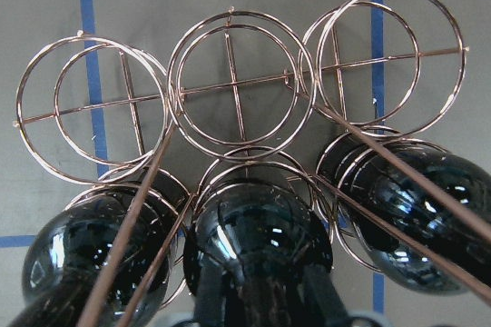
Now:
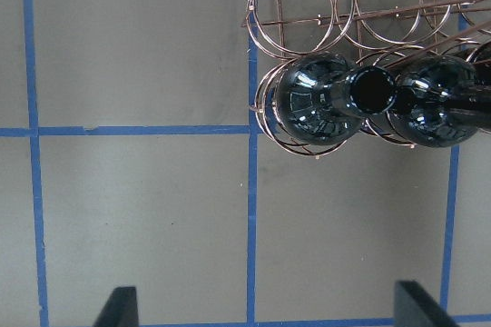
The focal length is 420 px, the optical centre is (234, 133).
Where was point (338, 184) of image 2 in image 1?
hidden
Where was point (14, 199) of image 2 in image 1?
out of view
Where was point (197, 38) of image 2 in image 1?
[25, 126]
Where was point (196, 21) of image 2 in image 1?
[21, 104]
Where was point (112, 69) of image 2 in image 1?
out of view
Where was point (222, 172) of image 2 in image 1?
hidden
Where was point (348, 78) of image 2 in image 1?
moved
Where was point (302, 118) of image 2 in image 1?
hidden
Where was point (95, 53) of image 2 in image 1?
out of view
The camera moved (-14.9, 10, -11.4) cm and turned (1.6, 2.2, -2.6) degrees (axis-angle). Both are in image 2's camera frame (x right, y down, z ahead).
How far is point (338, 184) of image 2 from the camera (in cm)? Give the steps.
In image 1: hidden, so can't triangulate
Estimated depth ≈ 49.1 cm
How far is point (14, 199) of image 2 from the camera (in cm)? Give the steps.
In image 1: out of view, so can't triangulate
Estimated depth ≈ 47.4 cm
